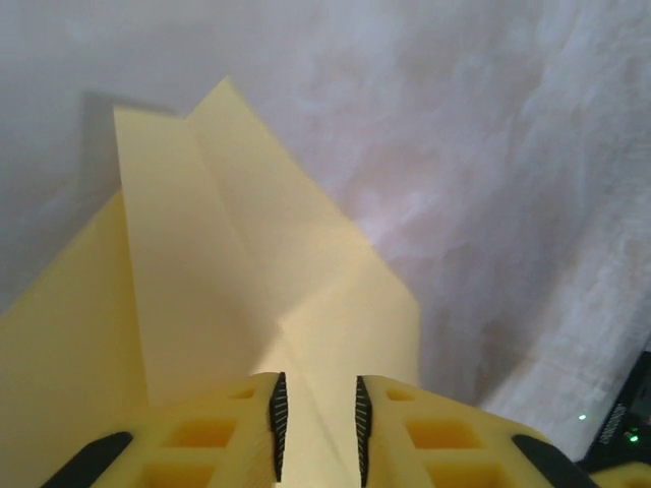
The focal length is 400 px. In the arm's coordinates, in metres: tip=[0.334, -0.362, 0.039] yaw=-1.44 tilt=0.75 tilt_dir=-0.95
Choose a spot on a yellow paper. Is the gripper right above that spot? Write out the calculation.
Yellow paper: at (225, 210)
Spot straight below the gripper: (268, 361)
Error right in the image ≈ -0.013 m
Error up in the image ≈ 0.042 m
Image right, in the arm's axes = (cos(yaw), sin(yaw)) = (cos(-1.44), sin(-1.44)) = (0.130, -0.991)
Image up, in the arm's axes = (-sin(yaw), cos(yaw)) = (0.991, 0.130)
Move = error right × image right + error up × image up = -0.013 × (0.130, -0.991) + 0.042 × (0.991, 0.130) = (0.040, 0.018) m
Target = tip + move = (0.334, -0.362) + (0.040, 0.018) = (0.374, -0.344) m
Distance to move = √(0.040² + 0.018²) = 0.044 m
Lined up (within 0.02 m)? 0.044 ≥ 0.02, so no
